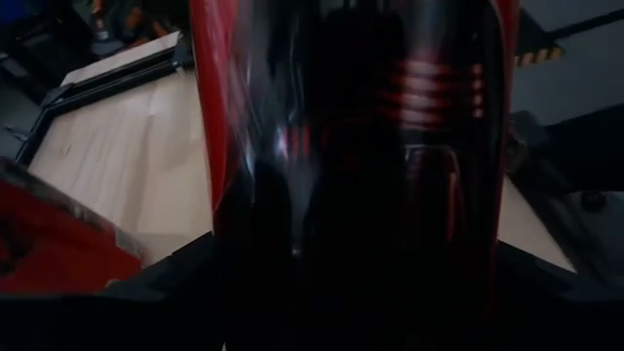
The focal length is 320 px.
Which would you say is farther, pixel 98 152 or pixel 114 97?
pixel 114 97

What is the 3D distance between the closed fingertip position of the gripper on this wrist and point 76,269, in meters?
0.136

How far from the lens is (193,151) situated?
0.481 meters

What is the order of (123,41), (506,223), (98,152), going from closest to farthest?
(506,223)
(98,152)
(123,41)

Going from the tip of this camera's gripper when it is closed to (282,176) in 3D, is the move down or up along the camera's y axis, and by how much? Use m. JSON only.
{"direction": "up", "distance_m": 0.019}

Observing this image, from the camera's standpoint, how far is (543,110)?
1.329 meters

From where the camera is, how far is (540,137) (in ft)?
0.916

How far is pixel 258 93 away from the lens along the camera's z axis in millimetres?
64

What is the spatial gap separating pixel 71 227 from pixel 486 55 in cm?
18.1

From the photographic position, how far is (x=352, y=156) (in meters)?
0.064

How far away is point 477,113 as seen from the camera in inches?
2.46

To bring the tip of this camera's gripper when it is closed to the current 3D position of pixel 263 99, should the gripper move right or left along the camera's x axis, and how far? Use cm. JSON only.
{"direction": "left", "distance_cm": 2.0}

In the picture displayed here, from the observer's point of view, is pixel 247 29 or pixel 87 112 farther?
pixel 87 112

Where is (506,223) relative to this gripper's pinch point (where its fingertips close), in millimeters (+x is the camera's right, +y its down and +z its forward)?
(172, 24, 186)

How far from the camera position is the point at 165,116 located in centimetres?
55.7

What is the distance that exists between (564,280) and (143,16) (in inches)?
93.26

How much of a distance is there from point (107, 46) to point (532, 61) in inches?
91.59

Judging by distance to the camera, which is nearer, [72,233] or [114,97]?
[72,233]

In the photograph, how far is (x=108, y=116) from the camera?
61.2 cm

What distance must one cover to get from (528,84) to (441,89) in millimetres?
1720

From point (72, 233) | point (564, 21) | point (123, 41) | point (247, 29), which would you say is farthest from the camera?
point (123, 41)

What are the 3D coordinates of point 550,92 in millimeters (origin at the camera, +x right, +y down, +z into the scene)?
(1039, -379, 1373)

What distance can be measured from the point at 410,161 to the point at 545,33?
2.004 metres

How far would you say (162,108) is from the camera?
1.888 feet

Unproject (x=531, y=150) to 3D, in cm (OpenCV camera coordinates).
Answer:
(19.5, -2.5, 27.9)

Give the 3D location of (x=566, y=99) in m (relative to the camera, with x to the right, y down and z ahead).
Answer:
(1.075, -0.333, 1.327)

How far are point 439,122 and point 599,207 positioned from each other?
30.7 centimetres
